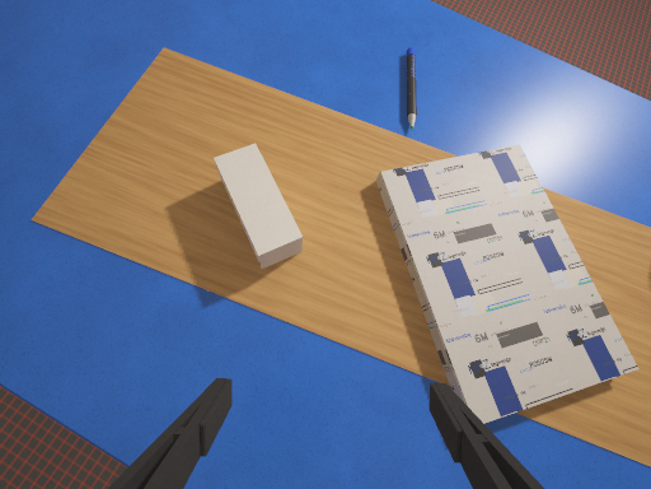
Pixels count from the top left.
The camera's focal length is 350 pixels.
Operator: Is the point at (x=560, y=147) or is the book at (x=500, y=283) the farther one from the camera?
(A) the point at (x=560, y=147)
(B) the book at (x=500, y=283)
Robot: A
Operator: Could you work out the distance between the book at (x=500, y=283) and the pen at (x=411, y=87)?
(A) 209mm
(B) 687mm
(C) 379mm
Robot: A
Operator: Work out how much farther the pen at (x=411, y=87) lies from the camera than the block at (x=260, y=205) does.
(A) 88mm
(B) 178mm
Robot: A
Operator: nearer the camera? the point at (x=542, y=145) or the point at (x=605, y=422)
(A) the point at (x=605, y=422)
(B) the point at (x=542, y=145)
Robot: A
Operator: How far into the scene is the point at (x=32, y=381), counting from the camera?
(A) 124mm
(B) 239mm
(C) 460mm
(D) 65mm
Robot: B
